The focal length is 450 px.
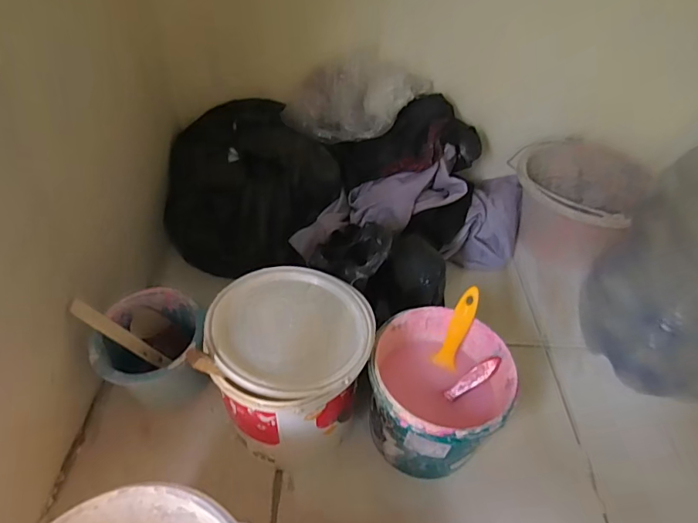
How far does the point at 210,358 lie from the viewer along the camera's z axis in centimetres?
42.7

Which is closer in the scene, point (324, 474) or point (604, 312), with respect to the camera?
point (324, 474)

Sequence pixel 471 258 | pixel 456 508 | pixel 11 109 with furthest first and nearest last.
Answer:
1. pixel 471 258
2. pixel 456 508
3. pixel 11 109

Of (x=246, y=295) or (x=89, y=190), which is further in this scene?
(x=89, y=190)

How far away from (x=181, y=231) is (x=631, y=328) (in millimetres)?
706

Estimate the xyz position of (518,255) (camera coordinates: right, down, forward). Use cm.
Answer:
(31.3, -1.1, 84.1)

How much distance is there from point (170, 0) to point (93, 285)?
0.424 m

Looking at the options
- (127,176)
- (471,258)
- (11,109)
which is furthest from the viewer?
(471,258)

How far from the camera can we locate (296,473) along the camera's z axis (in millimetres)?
556

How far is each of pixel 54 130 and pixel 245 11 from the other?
36.5 cm

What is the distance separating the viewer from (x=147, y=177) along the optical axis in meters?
0.690

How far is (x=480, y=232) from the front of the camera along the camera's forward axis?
0.810 meters

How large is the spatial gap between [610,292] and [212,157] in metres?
0.647

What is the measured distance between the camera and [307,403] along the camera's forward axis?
1.440 feet

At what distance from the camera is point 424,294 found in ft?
2.121

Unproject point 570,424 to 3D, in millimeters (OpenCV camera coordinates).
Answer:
(301, 222, 620)

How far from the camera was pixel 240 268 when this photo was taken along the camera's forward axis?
71.7 cm

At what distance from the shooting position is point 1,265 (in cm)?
42.8

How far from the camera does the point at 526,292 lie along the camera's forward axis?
0.777 meters

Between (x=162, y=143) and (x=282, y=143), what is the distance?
0.678 feet

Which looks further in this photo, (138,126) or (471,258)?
(471,258)

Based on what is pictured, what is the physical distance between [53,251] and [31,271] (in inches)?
1.55

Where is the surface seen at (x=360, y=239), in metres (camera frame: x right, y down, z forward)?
(0.013, -0.027, 0.549)
